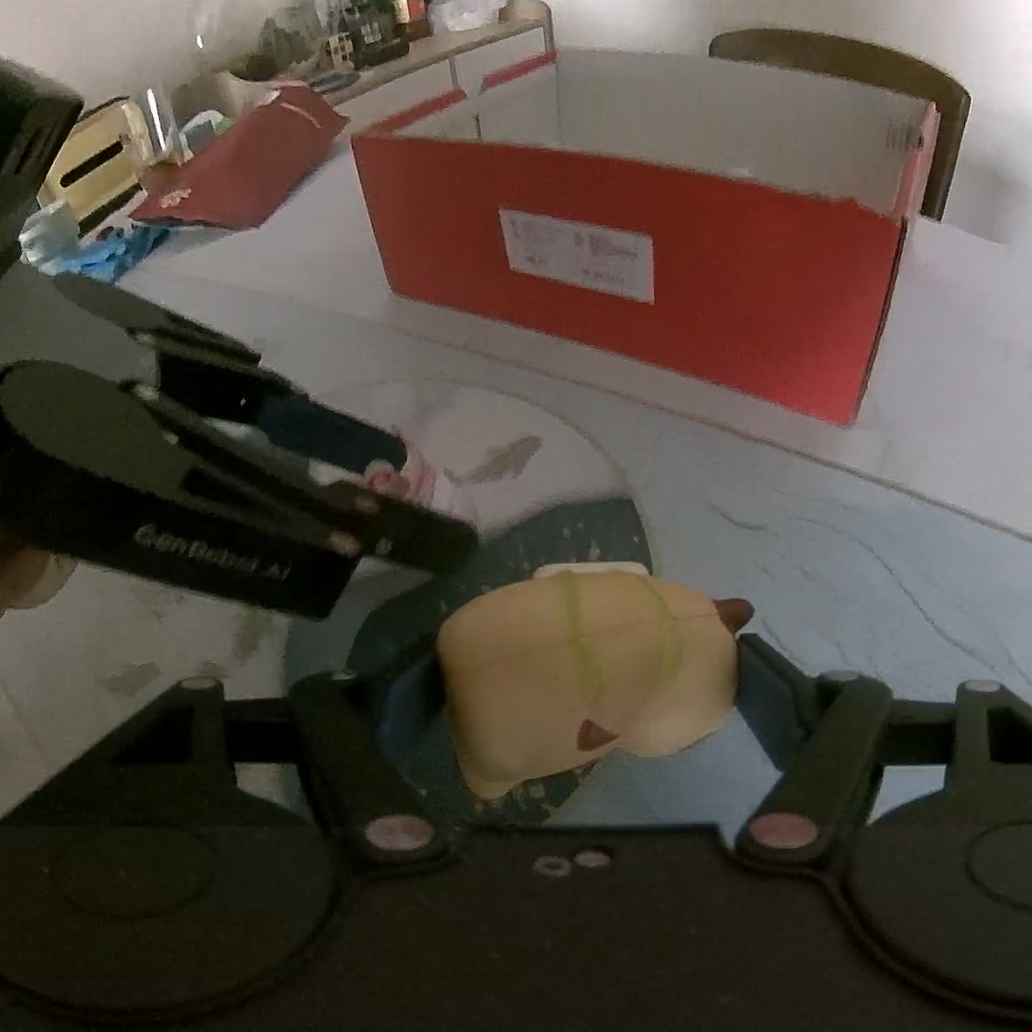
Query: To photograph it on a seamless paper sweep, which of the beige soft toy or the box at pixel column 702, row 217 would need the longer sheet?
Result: the box
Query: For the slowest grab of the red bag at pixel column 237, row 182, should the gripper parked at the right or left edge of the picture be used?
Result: right
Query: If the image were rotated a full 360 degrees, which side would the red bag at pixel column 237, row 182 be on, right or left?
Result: left
